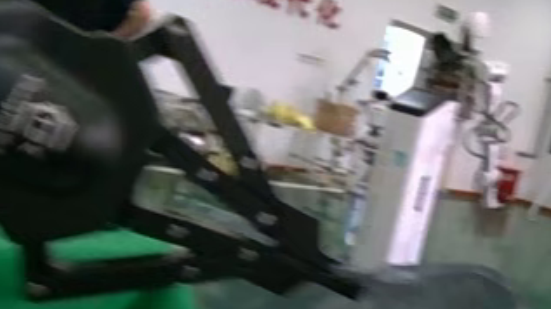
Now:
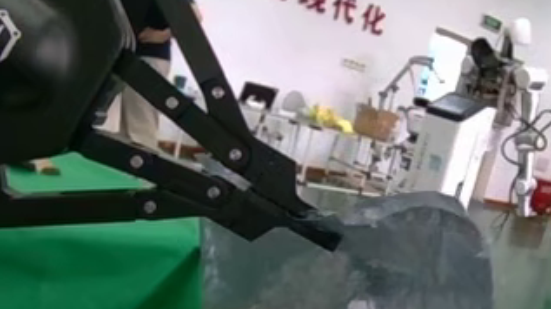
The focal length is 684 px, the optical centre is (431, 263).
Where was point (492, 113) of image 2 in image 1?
[453, 107]
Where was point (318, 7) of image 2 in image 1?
[272, 2]
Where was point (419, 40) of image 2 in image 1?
[375, 32]
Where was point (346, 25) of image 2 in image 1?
[301, 19]
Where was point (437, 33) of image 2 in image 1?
[392, 25]
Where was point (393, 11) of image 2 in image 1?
[348, 3]
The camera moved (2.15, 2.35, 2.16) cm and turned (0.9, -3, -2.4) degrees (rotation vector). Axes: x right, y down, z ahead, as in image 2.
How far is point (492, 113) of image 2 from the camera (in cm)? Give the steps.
Match in image 1: (453, 107)
Lens distortion: small
Without the rotation = (453, 107) rotated by (-0.9, 3, 2.4) degrees = (495, 120)
Disparity in y = 120 - 113 = 7 px, too small to triangulate
Depth by eye ~ 318.3 cm
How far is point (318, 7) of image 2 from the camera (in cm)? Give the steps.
Match in image 1: (272, 2)
Lens distortion: small
Without the rotation = (272, 2) rotated by (-0.9, 3, 2.4) degrees = (321, 11)
Disparity in y = 11 - 7 = 4 px, too small to triangulate
Depth by eye ~ 584.6 cm
